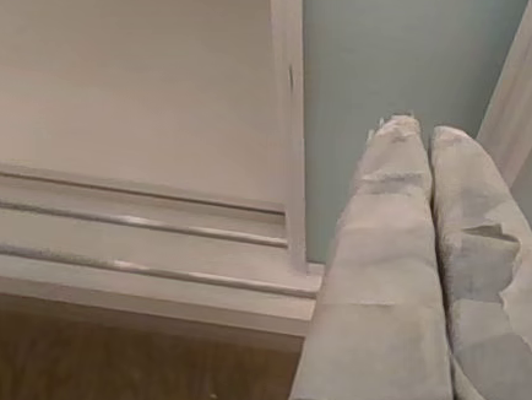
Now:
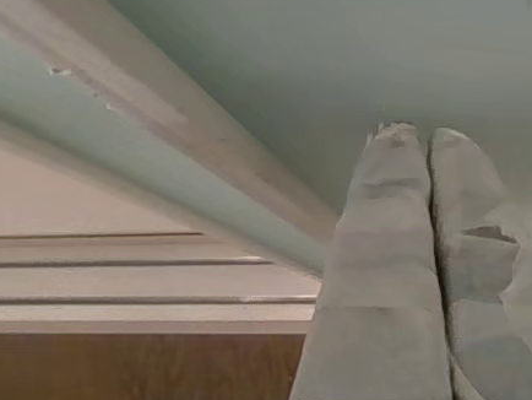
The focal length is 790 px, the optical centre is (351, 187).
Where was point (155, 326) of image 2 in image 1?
[56, 295]
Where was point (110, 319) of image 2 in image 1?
[1, 275]
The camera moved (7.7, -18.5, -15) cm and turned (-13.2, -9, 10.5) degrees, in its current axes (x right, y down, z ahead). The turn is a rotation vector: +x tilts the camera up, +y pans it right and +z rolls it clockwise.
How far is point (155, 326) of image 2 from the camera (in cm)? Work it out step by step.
In image 1: (56, 295)
Lens distortion: small
Corrected for the turn = (56, 295) rotated by (13.2, 9, -10.5) degrees = (200, 150)
Disparity in y = 150 - 326 = -176 px
Pixels from centre = 150 - 187 = -37 px
Depth = (focal length * move down - pixels from centre * move ahead) / disparity = (790 * (-18.5) - (-37) * (-15)) / (-176) = (-14615 - 555) / (-176) = -15170 / (-176) = 86.2 cm
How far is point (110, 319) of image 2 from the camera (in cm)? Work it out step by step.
In image 1: (1, 275)
Lens distortion: small
Corrected for the turn = (1, 275) rotated by (13.2, 9, -10.5) degrees = (147, 141)
Disparity in y = 141 - 319 = -178 px
Pixels from centre = 141 - 187 = -46 px
Depth = (focal length * move down - pixels from centre * move ahead) / disparity = (790 * (-18.5) - (-46) * (-15)) / (-178) = (-14615 - 690) / (-178) = -15305 / (-178) = 86.0 cm
